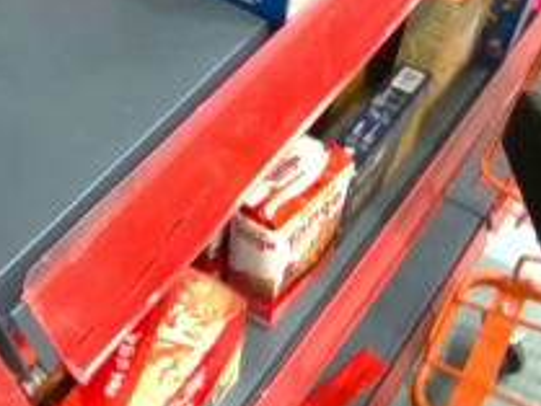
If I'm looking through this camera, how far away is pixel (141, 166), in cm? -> 31.6 cm.
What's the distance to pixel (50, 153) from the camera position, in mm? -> 302 mm.
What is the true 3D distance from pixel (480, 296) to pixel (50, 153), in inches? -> 42.4 in.
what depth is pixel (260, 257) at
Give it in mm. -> 636 mm.
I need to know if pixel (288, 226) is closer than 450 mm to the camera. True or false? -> False.
